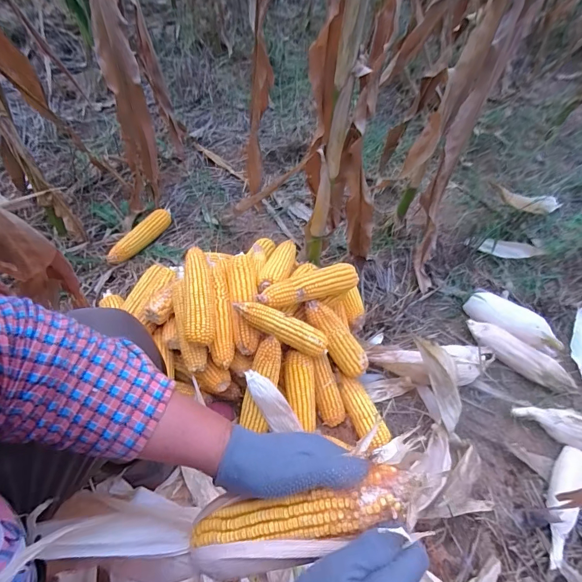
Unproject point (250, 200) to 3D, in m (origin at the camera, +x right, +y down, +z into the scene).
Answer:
(-0.101, -0.229, 0.913)

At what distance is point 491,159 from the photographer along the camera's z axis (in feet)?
4.79

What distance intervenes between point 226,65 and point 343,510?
1.82 metres

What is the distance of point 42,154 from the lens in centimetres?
124.3

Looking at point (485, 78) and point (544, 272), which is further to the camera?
point (544, 272)

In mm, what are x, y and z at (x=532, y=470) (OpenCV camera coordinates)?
(506, 376, 758)

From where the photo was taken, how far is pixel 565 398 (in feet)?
2.81

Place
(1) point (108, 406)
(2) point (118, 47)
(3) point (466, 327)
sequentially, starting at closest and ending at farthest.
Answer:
(1) point (108, 406), (2) point (118, 47), (3) point (466, 327)

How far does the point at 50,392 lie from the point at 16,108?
1.53 m

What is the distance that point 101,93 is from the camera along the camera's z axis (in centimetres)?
137.9

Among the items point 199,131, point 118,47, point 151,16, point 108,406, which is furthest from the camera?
point 151,16

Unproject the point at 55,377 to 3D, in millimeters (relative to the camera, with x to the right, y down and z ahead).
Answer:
(-182, 67, 281)

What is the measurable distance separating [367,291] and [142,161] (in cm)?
70.4

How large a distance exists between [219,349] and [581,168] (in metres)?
1.50

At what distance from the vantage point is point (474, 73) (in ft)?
1.62

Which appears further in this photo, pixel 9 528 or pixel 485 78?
pixel 485 78

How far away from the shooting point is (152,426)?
0.978 ft

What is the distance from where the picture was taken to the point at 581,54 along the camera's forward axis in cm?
182.2

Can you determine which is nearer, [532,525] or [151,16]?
[532,525]

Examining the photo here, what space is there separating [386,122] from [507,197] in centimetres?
58.7

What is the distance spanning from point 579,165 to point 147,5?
6.899 ft

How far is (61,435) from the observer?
0.29 meters

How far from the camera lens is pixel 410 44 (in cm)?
85.2
